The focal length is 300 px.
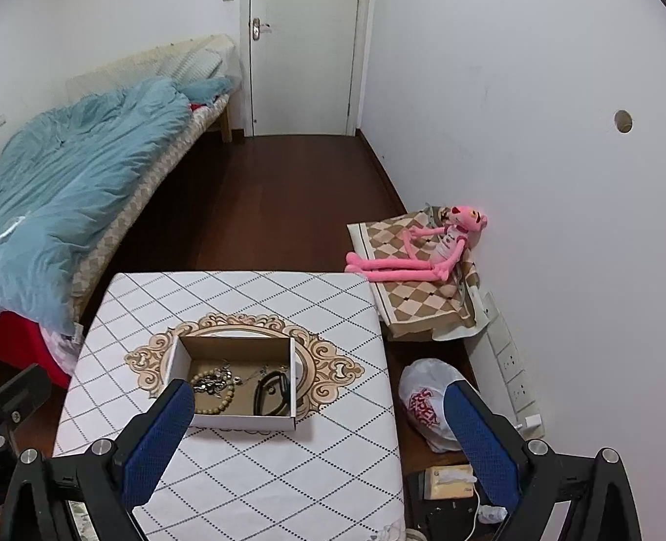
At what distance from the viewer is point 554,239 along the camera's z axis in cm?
54.1

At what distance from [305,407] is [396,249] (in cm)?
71.7

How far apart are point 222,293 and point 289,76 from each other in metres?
2.152

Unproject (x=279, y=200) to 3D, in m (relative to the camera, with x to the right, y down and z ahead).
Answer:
(-0.295, -0.391, 1.630)

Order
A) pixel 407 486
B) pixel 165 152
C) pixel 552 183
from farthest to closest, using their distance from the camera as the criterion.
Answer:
pixel 165 152
pixel 407 486
pixel 552 183

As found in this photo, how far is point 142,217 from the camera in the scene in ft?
4.774

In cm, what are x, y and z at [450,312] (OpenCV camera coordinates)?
(35.2, 12.0, 84.4)

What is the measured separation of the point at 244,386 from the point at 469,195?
2.843ft

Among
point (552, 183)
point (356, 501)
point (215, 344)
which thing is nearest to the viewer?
point (356, 501)

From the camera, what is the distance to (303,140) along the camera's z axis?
2331mm

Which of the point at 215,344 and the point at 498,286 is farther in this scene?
the point at 498,286

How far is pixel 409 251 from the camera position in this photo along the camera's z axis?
100.8 centimetres

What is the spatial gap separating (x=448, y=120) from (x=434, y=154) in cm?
17.6

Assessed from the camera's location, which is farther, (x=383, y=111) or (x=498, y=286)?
(x=383, y=111)

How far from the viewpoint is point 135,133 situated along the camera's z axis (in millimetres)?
898

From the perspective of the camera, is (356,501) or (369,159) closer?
(356,501)

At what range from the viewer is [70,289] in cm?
50.3

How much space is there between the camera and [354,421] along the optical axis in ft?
1.320

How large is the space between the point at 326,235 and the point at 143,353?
1089 mm

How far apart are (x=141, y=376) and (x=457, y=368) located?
90.2 cm

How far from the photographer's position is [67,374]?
51.9 centimetres

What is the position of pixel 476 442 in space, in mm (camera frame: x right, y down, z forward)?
(48, 55, 79)

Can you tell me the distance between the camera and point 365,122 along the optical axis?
2189 millimetres
